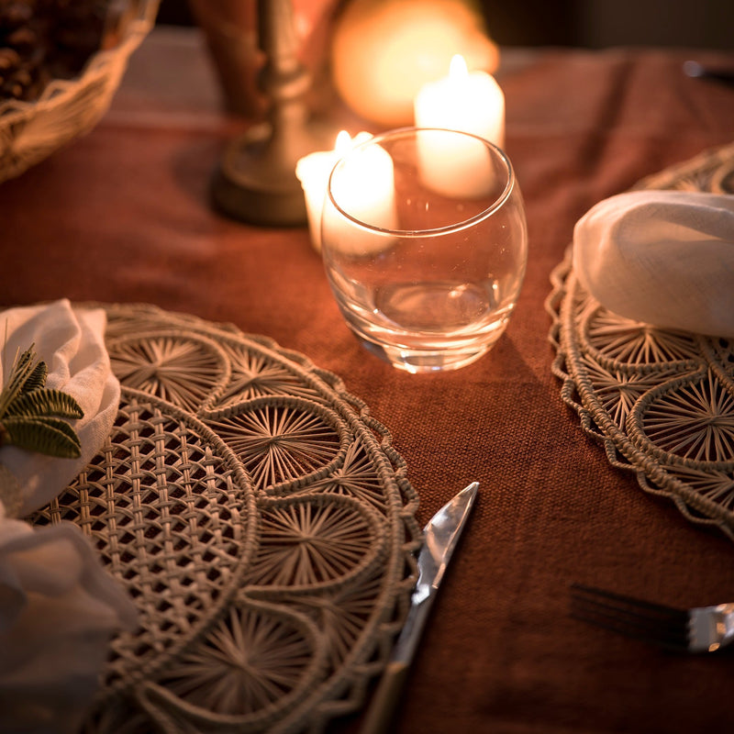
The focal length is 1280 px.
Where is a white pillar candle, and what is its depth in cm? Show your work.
Pixel: (460, 116)
Edges: (454, 197), (463, 60)
Size in pixels = √((463 − 454)² + (197 − 60)²) = 137 px
Actual size ≈ 6.6 cm
Distance = focal length × actual size ÷ size in pixels = 1280 × 6.6 ÷ 137 = 61.7 cm
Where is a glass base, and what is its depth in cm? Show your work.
Pixel: (424, 356)
Edges: (360, 341), (486, 352)
Size in pixels = √((486 − 360)² + (352 − 341)²) = 126 px
Actual size ≈ 5.3 cm
Distance = focal length × actual size ÷ size in pixels = 1280 × 5.3 ÷ 126 = 53.8 cm
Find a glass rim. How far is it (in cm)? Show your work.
Pixel: (435, 230)
Edges: (327, 183), (516, 183)
Size in pixels = 516 − 327 = 189 px
Actual size ≈ 7.4 cm
Distance = focal length × actual size ÷ size in pixels = 1280 × 7.4 ÷ 189 = 50.1 cm
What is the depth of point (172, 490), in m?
0.489
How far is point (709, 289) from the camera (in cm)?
51.8
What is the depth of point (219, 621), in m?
0.447
